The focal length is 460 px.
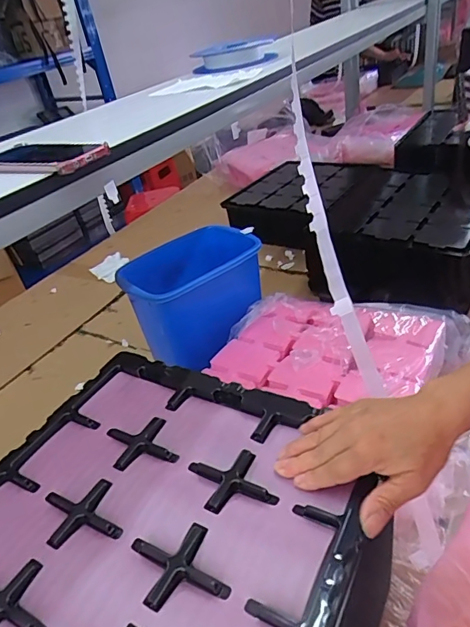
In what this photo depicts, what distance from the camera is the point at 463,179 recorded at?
3.514 ft

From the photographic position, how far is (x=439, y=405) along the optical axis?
1.186 feet

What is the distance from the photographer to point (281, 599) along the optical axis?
0.321 meters

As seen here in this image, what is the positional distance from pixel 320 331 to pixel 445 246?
32.0 centimetres

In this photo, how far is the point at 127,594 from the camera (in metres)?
0.339

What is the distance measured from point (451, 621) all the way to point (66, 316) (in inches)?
42.69

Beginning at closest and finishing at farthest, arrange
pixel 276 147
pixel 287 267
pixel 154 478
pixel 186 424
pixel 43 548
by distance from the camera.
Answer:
1. pixel 43 548
2. pixel 154 478
3. pixel 186 424
4. pixel 287 267
5. pixel 276 147

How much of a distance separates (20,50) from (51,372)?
215.6 cm

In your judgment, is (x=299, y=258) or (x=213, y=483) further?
(x=299, y=258)

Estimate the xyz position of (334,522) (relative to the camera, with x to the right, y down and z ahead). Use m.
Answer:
(0.077, 0.162, 0.355)

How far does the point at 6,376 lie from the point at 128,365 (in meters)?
0.634

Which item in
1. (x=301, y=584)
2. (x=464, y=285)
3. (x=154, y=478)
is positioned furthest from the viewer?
(x=464, y=285)

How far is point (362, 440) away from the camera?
0.354 m

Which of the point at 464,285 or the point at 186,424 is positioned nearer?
the point at 186,424

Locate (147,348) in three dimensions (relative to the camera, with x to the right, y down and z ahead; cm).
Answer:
(-19.8, 8.0, 103.4)

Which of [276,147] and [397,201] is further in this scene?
[276,147]

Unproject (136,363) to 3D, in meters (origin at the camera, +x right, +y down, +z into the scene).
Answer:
(-0.118, 0.060, 0.549)

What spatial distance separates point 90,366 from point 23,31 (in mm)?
2207

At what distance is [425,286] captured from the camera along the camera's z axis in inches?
36.07

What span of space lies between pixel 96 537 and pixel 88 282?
102.9 cm

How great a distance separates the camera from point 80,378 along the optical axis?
1028mm

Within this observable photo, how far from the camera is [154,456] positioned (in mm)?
440

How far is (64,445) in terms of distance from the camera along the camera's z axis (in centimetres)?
47.1
